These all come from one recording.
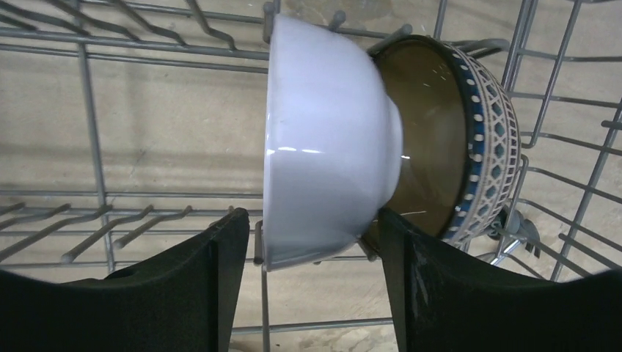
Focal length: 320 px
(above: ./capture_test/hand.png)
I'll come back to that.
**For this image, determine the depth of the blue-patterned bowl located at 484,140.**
Depth: 12 cm.

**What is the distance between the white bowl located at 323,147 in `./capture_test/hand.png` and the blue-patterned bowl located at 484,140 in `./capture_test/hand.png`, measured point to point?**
I'd say 6 cm.

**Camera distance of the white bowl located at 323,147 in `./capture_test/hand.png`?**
Roughly 11 cm.

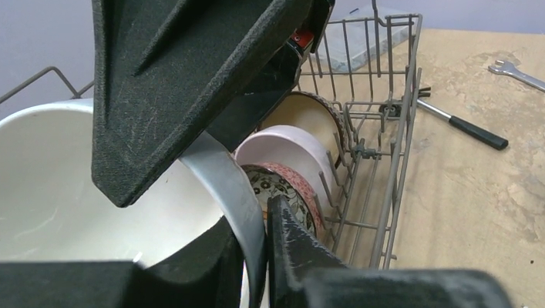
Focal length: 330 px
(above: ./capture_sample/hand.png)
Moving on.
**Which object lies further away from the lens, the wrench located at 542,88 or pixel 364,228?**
The wrench located at 542,88 lies farther out.

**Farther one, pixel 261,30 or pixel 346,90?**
Pixel 346,90 is more distant.

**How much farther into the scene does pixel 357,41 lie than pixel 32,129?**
The gap is 54 cm.

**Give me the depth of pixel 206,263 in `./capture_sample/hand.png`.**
I'd say 8 cm.

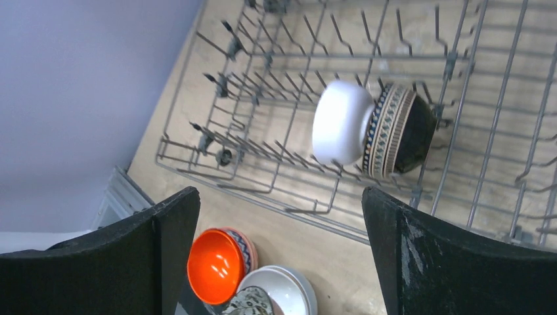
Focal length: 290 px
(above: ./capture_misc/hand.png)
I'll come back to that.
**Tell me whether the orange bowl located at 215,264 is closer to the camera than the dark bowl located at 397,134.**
no

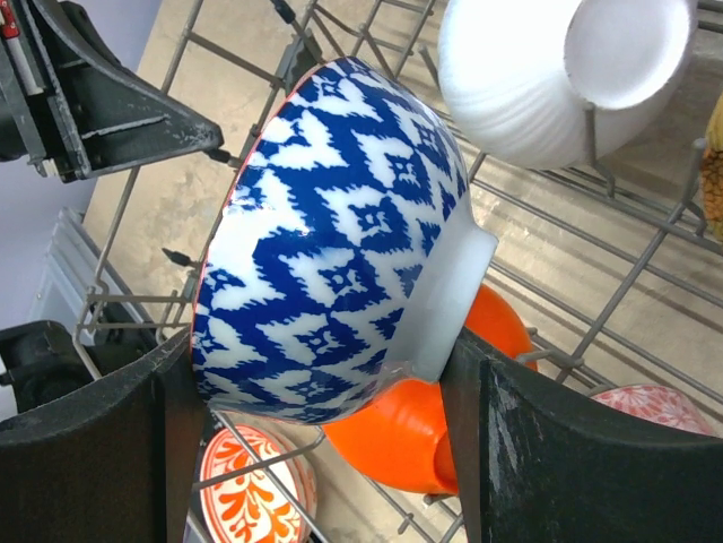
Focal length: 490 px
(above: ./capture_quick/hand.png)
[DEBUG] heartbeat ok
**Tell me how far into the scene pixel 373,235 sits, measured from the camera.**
About 11 cm.

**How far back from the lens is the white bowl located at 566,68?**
I'd estimate 20 cm.

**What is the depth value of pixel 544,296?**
Maybe 30 cm.

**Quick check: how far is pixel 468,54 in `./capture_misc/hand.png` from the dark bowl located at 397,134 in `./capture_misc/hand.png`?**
It's about 21 cm.

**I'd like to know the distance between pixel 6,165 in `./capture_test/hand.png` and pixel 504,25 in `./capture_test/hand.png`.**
They're about 39 cm apart.

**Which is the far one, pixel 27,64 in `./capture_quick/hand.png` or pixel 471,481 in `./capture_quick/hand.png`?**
Probably pixel 27,64 in `./capture_quick/hand.png`.

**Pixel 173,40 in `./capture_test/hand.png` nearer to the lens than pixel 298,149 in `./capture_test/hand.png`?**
no

